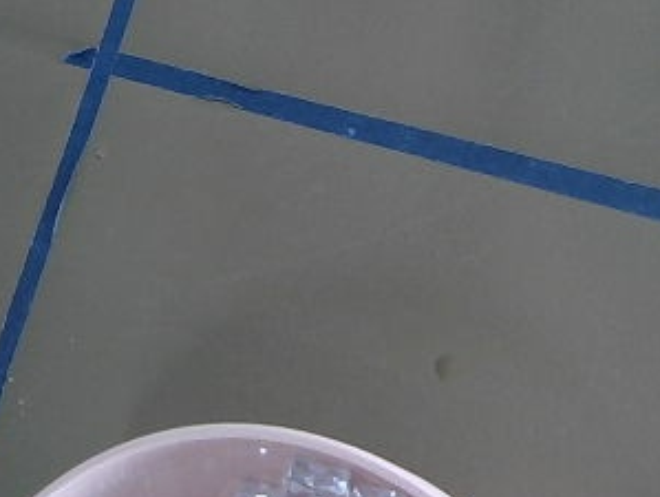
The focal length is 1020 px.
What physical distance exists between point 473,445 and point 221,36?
18.1cm

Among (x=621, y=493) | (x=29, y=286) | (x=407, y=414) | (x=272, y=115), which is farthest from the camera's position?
(x=29, y=286)

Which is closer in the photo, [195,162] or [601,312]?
[601,312]

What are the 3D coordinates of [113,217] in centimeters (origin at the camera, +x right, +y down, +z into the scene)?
(-8.6, -1.2, 40.8)

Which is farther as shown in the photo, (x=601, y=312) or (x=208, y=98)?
(x=208, y=98)

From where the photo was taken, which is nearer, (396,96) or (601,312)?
(601,312)

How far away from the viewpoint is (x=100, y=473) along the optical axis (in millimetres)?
294

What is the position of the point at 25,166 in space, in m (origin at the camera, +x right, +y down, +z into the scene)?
(-0.127, -0.034, 0.425)

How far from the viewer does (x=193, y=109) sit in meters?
0.400

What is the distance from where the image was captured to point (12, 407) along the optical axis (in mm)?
415

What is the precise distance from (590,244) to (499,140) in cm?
4.8

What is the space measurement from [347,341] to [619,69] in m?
0.135

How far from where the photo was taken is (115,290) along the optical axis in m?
0.404

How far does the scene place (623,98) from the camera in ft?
1.129

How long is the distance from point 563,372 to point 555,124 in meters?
0.084

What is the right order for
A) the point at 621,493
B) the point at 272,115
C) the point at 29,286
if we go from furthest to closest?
the point at 29,286, the point at 272,115, the point at 621,493

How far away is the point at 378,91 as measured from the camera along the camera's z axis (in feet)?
1.229

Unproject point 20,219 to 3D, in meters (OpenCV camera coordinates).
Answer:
(-0.127, -0.012, 0.423)

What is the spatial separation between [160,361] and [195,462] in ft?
0.326

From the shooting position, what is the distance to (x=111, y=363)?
1.318 feet

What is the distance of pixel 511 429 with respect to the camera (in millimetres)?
348

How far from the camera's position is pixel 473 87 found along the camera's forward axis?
362 millimetres
